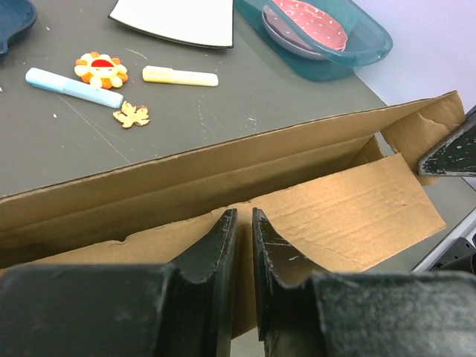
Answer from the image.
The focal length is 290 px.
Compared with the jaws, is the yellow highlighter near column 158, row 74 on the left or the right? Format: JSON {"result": "left"}
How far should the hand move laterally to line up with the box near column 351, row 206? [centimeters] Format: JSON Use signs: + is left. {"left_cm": -6.8}
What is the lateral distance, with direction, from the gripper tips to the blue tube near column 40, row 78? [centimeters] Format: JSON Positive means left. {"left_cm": 26.4}
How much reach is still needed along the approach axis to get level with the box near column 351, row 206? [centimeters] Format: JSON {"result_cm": 2.4}
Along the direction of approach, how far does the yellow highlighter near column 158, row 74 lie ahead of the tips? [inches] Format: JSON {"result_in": 12.8}
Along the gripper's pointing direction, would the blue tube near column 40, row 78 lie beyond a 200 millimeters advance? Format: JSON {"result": true}
